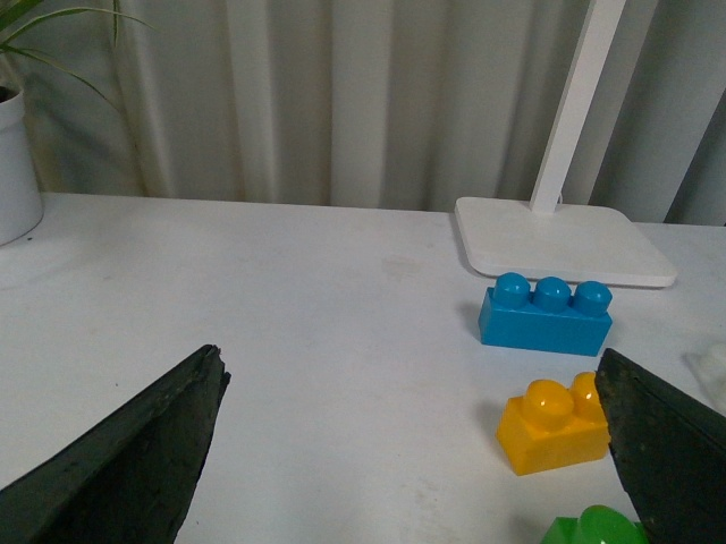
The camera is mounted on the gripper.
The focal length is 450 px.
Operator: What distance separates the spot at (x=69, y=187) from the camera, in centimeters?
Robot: 63.4 cm.
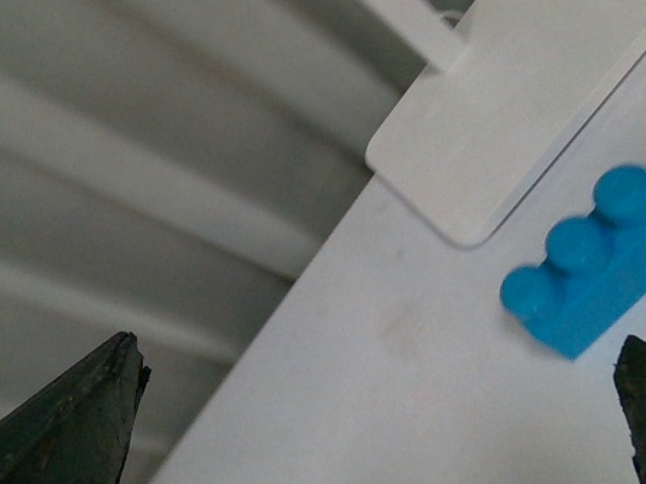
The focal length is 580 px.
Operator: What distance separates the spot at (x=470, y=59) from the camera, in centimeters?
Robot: 44.5 cm.
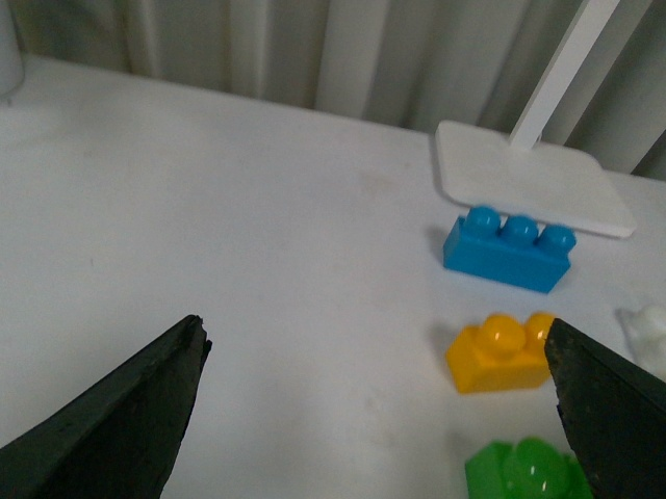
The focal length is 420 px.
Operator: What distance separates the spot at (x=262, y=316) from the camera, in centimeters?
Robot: 29.4 cm.
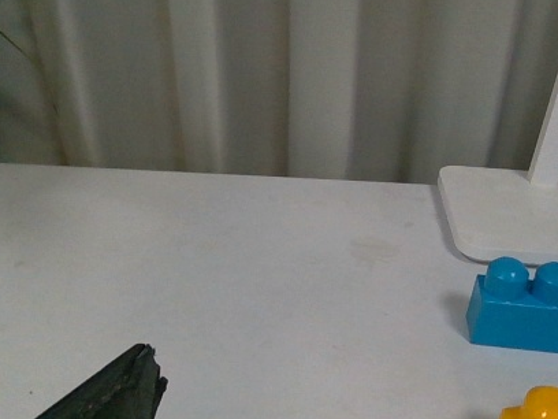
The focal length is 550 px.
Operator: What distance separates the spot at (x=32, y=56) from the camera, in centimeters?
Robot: 63.7 cm.
